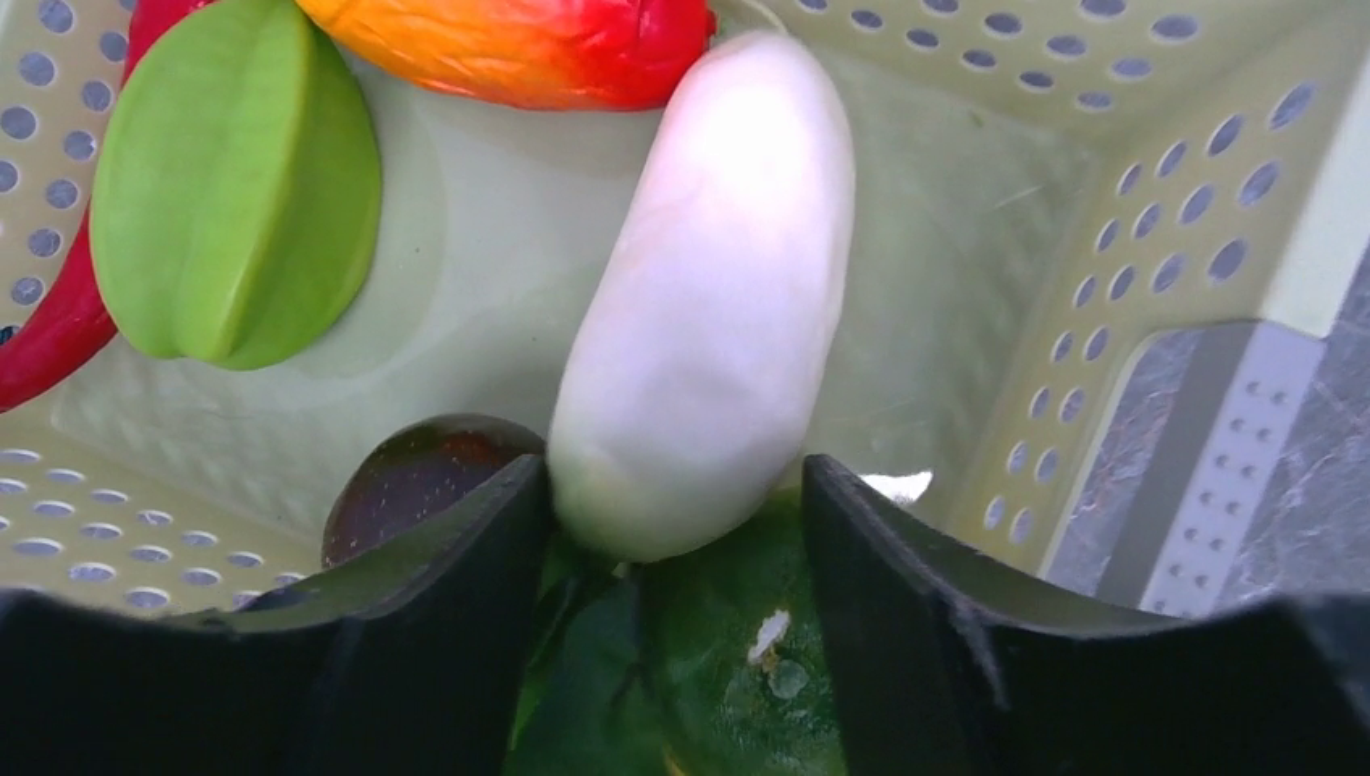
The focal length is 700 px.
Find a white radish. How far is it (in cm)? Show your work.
Location: (697, 364)
Opposite edges: (606, 267), (832, 336)
Apparent span = sqrt((832 - 606)**2 + (336 - 267)**2) = 236 px
Physical span ~ 4.6 cm
Distance from the camera = focal length * physical span / apparent span = 700 * 4.6 / 236 = 13.6 cm
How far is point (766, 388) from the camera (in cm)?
12.9
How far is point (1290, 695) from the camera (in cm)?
3.4
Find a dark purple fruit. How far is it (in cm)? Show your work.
Location: (430, 464)
Opposite edges: (328, 519), (514, 424)
Apparent span = sqrt((514 - 328)**2 + (519 - 424)**2) = 209 px
Physical span ~ 4.7 cm
Distance from the camera = focal length * physical span / apparent span = 700 * 4.7 / 209 = 15.7 cm
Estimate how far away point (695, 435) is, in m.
0.125
